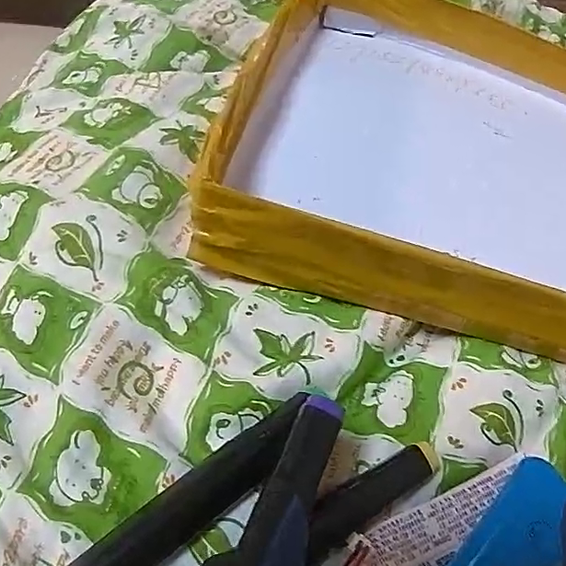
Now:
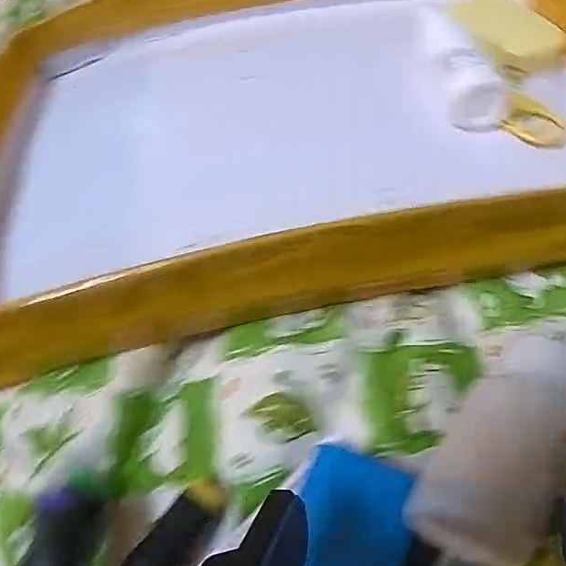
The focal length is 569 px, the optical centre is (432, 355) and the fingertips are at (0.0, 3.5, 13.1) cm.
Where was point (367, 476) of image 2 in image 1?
[557, 494]
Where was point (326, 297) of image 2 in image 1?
[543, 349]
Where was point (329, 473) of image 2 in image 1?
[534, 481]
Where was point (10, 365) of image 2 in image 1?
[264, 265]
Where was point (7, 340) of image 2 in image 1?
[285, 244]
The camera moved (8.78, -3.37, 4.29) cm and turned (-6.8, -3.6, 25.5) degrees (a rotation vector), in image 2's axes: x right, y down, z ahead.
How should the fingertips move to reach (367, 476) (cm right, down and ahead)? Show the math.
Match in image 1: (557, 494)
Lens distortion: small
Corrected for the turn = (557, 494) rotated by (6.8, 3.6, -25.5) degrees = (625, 353)
Disparity in x = 625 - 367 = 258 px
Pixels from centre = 625 - 432 = 193 px
Depth = (focal length × move right - pixels from centre × move ahead) / disparity = (569 × 8.78 - 193 × 4.29) / 258 = (4995.82 - 827.97) / 258 = 4167.85 / 258 = 16.2 cm
Right of the camera = (x - centre x) × depth / focal length = (367 - 432) × 16.2 / 569 = -1.9 cm
Down from the camera = (y - centre y) × depth / focal length = (476 - 355) × 16.2 / 569 = 3.4 cm
Offset = (right, down, depth) - fingertips = (-1.9, 3.4, 16.2) - (0.0, 3.5, 13.1) = (-1.9, -0.1, 3.1) cm
Would closing now pinch that exact spot? no
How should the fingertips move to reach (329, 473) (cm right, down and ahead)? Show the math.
Match in image 1: (534, 481)
Lens distortion: small
Corrected for the turn = (534, 481) rotated by (6.8, 3.6, -25.5) degrees = (598, 352)
Disparity in x = 598 - 329 = 269 px
Pixels from centre = 598 - 432 = 166 px
Depth = (focal length × move right - pixels from centre × move ahead) / disparity = (569 × 8.78 - 166 × 4.29) / 269 = (4995.82 - 712.14) / 269 = 4283.68 / 269 = 15.9 cm
Right of the camera = (x - centre x) × depth / focal length = (329 - 432) × 15.9 / 569 = -2.9 cm
Down from the camera = (y - centre y) × depth / focal length = (473 - 355) × 15.9 / 569 = 3.3 cm
Offset = (right, down, depth) - fingertips = (-2.9, 3.3, 15.9) - (0.0, 3.5, 13.1) = (-2.9, -0.2, 2.8) cm
Would closing now pinch that exact spot? no
